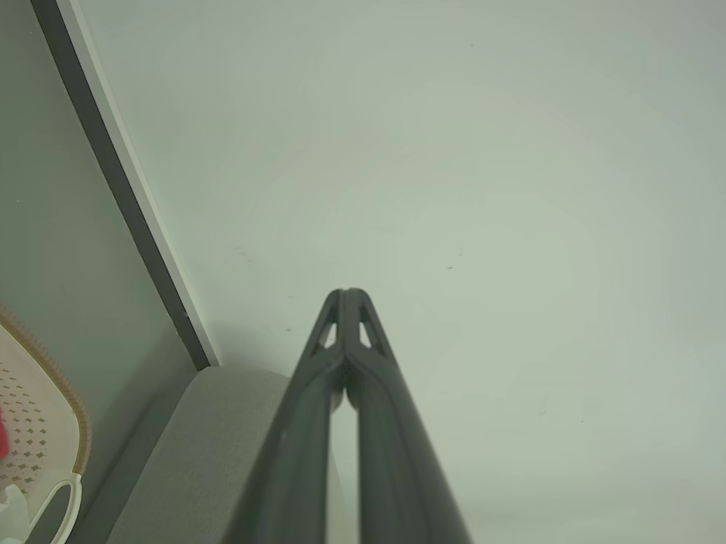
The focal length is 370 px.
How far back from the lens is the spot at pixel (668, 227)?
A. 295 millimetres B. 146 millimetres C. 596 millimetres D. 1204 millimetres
C
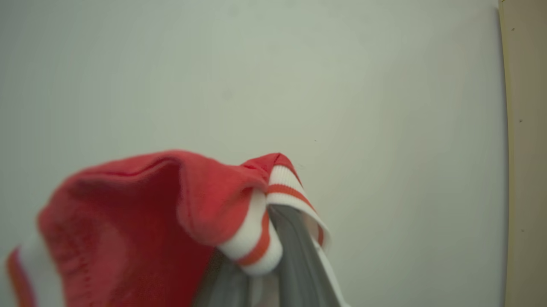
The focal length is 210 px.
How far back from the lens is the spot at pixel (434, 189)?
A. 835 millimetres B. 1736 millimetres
A
